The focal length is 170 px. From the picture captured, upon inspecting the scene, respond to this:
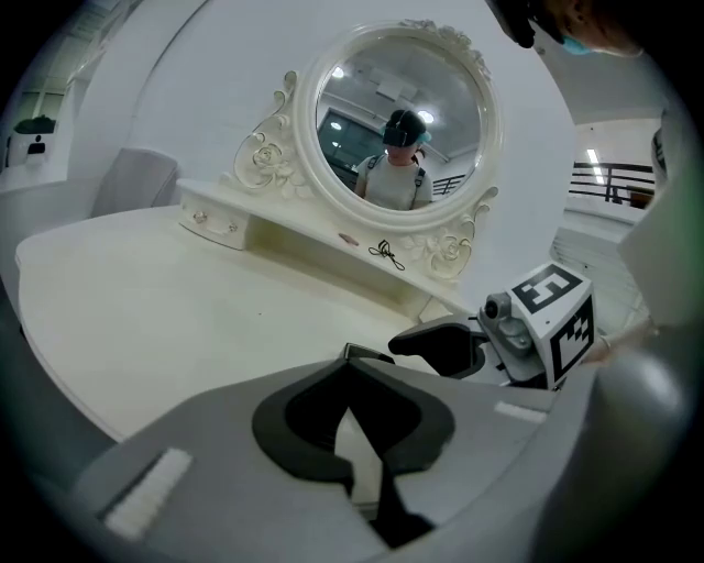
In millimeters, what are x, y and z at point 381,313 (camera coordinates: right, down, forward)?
(64, 70, 327)

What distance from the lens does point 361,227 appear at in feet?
1.240

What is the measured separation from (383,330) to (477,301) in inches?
19.63

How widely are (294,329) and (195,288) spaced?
131 mm

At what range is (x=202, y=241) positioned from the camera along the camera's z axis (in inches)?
9.53

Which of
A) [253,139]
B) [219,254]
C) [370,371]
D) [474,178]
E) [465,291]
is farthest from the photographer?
[465,291]

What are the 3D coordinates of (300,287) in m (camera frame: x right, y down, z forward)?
(-0.083, 0.014, 0.276)

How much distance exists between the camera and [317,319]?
8.77 inches

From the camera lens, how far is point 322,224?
36.7 cm

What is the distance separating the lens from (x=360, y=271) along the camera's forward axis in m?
0.397

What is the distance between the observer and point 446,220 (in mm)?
367

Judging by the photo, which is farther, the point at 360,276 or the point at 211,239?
the point at 360,276

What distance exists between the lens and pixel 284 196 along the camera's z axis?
342 millimetres

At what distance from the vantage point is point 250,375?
11.5cm

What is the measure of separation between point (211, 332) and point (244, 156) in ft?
1.252

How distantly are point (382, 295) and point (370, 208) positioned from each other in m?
0.213

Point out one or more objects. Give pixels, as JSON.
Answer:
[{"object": "mirror", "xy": [398, 121]}]
